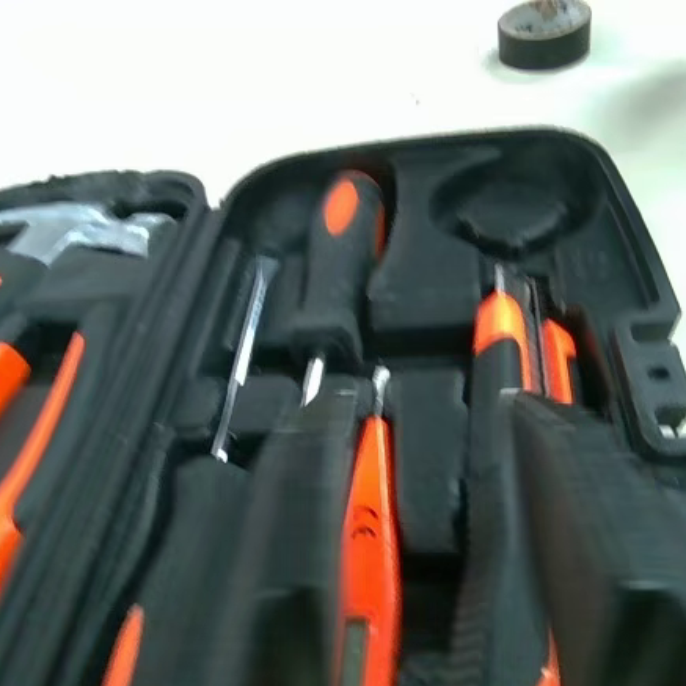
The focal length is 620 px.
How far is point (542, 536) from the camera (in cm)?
7.9
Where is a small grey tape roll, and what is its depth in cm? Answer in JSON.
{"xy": [543, 32], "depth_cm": 29.1}
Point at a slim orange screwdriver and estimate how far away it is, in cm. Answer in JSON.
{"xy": [366, 536], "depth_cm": 13.1}
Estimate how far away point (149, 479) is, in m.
0.14
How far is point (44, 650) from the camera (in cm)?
11.5
